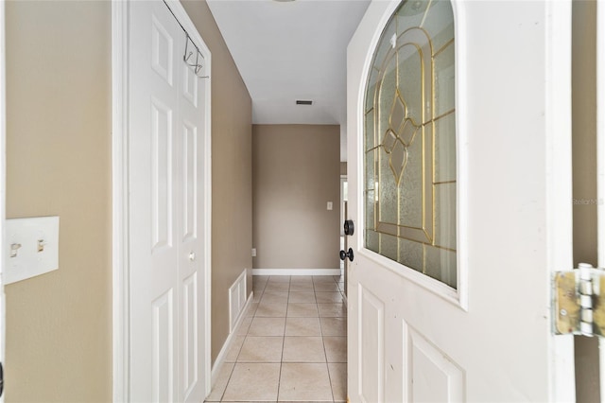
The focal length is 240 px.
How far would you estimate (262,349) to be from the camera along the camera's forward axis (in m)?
1.93

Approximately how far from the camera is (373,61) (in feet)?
3.36

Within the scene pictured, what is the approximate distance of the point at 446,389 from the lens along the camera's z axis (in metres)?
0.60

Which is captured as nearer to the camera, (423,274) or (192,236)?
(423,274)

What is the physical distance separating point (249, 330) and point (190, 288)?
1.19 metres

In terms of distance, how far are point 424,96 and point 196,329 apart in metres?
1.49

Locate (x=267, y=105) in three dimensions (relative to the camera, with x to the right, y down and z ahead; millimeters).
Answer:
(-444, -1234, 3150)

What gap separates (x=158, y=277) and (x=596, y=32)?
1.27 metres

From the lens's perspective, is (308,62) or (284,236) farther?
(284,236)

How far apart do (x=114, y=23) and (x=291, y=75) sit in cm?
182

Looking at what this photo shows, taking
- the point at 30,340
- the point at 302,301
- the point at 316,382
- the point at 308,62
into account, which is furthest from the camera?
the point at 302,301

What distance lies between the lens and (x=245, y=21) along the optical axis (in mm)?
1612

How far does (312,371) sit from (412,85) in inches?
71.3

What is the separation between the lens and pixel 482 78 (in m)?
0.49

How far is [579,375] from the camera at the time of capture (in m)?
0.37

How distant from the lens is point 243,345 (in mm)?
1976

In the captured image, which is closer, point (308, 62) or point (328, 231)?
point (308, 62)

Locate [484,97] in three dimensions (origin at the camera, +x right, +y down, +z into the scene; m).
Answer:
(0.36, -0.21, 0.49)

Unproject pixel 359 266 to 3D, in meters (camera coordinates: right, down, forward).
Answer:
(0.26, 0.29, 1.09)

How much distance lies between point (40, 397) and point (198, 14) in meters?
1.69

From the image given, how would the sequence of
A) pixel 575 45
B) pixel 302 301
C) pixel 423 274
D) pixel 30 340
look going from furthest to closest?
1. pixel 302 301
2. pixel 423 274
3. pixel 30 340
4. pixel 575 45

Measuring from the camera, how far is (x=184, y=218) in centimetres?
119

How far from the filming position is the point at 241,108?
7.97 ft
